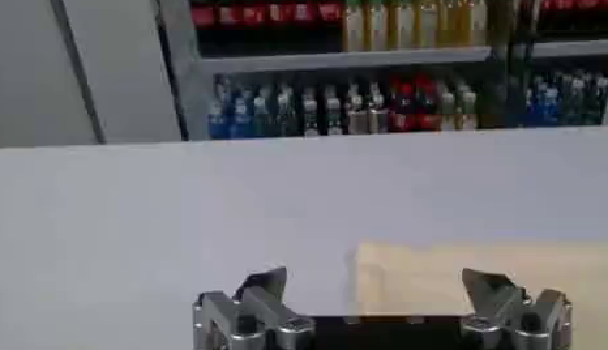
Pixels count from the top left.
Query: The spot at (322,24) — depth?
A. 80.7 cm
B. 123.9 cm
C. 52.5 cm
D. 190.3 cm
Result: B. 123.9 cm
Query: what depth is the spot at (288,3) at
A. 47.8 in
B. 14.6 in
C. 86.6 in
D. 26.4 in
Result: A. 47.8 in
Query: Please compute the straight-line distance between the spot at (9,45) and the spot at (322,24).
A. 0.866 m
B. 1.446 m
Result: B. 1.446 m
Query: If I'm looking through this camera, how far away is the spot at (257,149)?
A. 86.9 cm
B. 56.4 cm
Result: B. 56.4 cm
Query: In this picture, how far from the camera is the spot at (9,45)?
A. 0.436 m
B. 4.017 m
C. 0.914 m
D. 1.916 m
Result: D. 1.916 m
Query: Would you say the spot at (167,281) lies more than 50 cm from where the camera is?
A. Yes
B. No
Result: B. No
